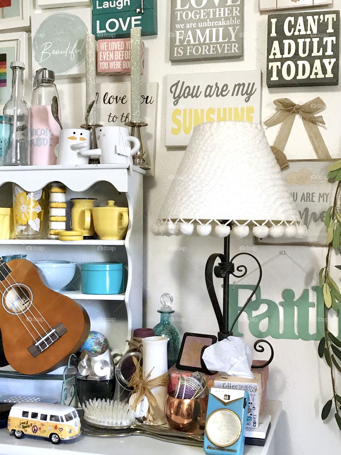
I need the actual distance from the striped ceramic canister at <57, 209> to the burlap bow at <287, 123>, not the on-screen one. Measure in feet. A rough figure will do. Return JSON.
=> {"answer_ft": 2}
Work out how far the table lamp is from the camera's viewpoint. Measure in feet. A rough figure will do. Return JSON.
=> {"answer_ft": 4}
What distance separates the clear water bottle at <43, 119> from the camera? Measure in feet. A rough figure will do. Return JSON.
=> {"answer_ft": 5}
